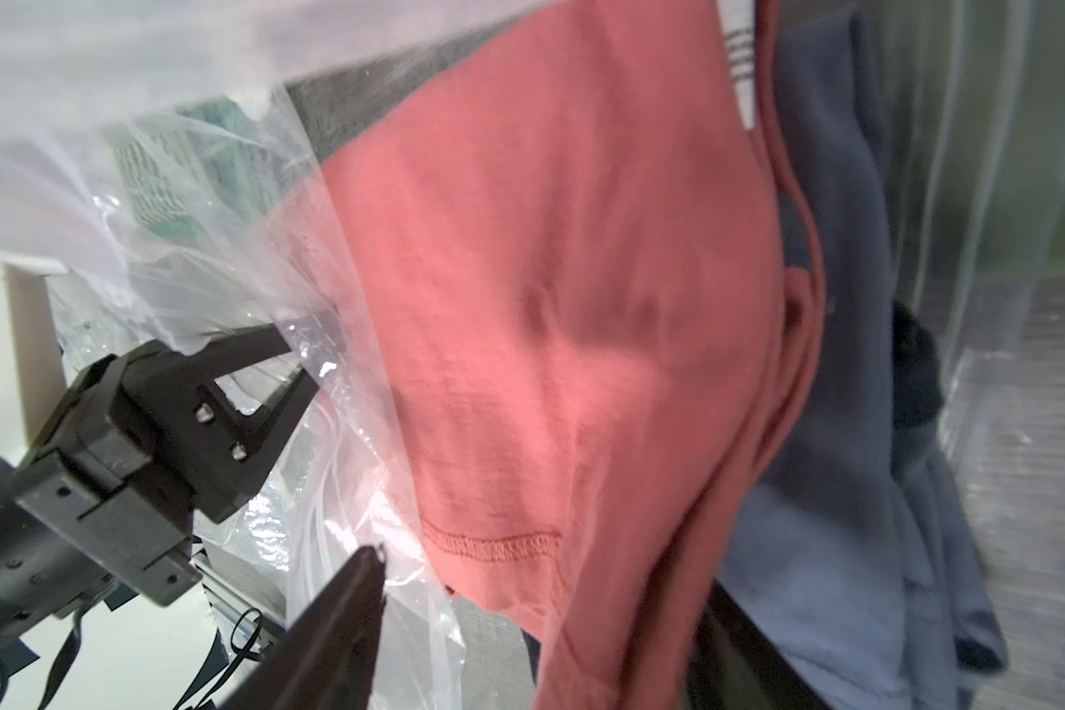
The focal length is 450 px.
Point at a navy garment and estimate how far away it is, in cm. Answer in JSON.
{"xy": [839, 336], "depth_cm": 9.7}
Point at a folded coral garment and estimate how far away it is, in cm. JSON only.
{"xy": [572, 287], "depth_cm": 11.3}
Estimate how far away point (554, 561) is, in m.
0.14
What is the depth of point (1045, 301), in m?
0.10
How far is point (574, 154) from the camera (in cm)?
10.7
